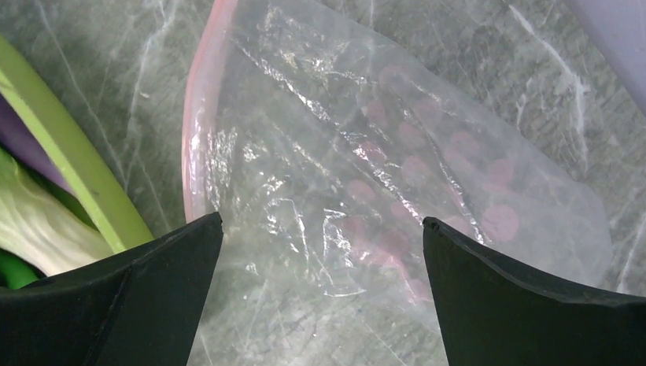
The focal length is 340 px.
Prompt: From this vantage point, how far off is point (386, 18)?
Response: 293mm

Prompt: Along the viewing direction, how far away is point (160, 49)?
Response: 300mm

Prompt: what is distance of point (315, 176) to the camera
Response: 306mm

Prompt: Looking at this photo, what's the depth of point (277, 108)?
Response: 302mm

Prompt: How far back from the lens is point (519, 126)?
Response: 298mm

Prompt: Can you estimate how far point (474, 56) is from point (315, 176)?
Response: 176mm

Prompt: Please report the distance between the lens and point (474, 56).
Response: 294mm

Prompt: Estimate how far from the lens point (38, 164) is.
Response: 272mm

